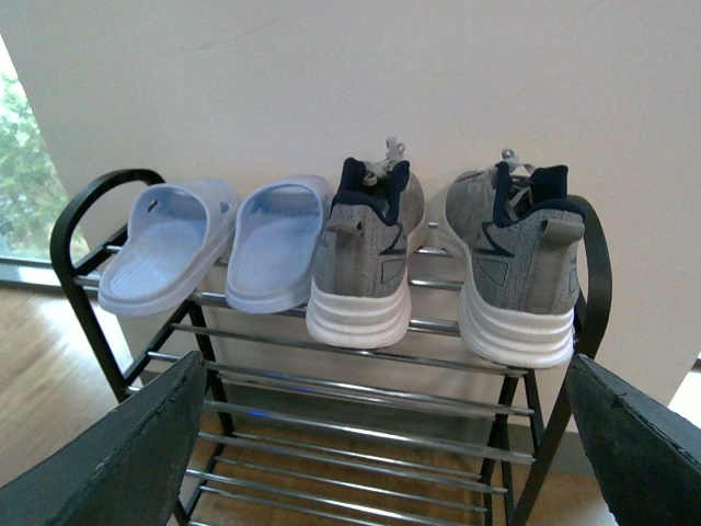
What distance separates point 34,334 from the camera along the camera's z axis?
1.099m

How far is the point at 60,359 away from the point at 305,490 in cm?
68.1

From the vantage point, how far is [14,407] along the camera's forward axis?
921mm

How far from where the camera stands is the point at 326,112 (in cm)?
52.5

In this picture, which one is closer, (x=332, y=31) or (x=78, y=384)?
(x=332, y=31)

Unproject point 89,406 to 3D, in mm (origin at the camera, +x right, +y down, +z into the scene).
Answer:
(-557, 294, 921)

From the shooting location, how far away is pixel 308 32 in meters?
0.484

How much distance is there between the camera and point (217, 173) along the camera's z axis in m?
0.592

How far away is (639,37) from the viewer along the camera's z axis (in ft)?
1.417

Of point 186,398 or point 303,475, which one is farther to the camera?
point 303,475

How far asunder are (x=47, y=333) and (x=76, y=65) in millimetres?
816

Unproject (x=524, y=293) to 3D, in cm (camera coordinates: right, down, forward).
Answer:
(11.5, 1.7, 28.8)

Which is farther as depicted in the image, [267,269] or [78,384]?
[78,384]

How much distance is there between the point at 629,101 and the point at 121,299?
549 millimetres

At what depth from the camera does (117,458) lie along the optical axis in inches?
2.63

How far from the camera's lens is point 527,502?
47.3 cm

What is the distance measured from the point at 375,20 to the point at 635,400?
483mm
